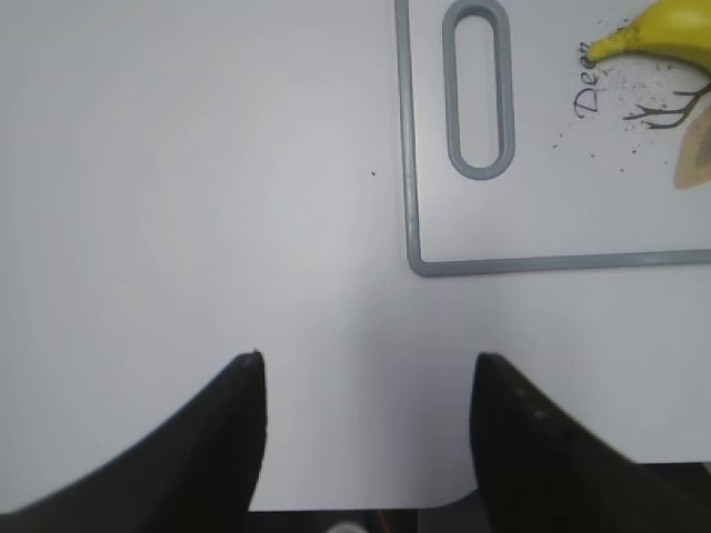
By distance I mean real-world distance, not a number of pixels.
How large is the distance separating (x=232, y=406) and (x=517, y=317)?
0.271m

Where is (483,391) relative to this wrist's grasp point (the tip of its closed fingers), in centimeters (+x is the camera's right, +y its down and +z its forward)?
(2.3, -0.5, -1.2)

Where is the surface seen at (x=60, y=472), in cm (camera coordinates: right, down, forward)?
(-19.6, 14.5, 36.1)

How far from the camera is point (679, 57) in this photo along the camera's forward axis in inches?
12.52

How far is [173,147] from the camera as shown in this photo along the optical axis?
35.7cm

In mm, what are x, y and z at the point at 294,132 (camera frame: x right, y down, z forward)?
(-41, -76, 350)

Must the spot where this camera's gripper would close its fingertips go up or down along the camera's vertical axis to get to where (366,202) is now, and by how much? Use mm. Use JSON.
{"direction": "up", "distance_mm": 63}

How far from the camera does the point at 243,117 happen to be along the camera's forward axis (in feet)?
1.160

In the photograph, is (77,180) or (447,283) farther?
(77,180)

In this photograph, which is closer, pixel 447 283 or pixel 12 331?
pixel 447 283

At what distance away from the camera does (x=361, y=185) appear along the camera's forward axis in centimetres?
34.6

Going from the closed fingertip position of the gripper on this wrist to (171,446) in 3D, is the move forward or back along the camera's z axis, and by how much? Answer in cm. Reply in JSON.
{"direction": "back", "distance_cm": 3.9}

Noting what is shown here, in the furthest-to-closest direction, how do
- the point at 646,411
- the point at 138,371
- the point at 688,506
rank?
the point at 138,371 > the point at 646,411 > the point at 688,506

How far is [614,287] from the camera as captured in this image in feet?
1.090

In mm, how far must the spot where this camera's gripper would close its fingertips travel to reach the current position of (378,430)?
236

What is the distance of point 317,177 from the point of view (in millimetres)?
349

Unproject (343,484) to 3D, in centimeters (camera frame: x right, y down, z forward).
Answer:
(-0.9, 14.6, 34.3)

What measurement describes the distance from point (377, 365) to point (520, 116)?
0.583 ft

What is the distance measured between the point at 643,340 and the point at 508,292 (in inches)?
3.30

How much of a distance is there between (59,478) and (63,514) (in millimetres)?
359

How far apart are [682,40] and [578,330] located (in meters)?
0.173

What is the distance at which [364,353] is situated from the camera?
1.130 feet

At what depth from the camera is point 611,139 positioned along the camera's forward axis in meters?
0.328

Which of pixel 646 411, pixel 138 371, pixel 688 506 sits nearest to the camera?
pixel 688 506

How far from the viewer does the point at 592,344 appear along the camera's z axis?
1.091 feet

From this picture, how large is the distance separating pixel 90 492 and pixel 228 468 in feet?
0.088

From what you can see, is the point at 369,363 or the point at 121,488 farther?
the point at 369,363
